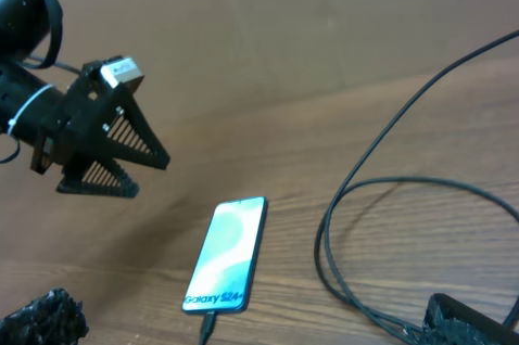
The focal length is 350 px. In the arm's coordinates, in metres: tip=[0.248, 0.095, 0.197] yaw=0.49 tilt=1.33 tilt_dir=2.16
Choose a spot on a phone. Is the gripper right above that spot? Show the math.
Phone: pixel (218, 291)
Spot straight below the gripper: below the image
Gap right in the image ≈ -0.122 m
Gap up in the image ≈ 0.162 m
Image right, in the arm's axes = (cos(yaw), sin(yaw)) = (cos(0.49), sin(0.49)) = (0.882, 0.471)
Image up, in the arm's axes = (-sin(yaw), cos(yaw)) = (-0.471, 0.882)
Move = gap right × image right + gap up × image up = -0.122 × (0.882, 0.471) + 0.162 × (-0.471, 0.882) = (-0.184, 0.085) m
Target = tip + move = (0.248, 0.095) + (-0.184, 0.085) = (0.064, 0.180) m
Length of the move = √((-0.184)² + 0.085²) = 0.203 m
Lined up (within 0.02 m)? 0.203 ≥ 0.02, so no
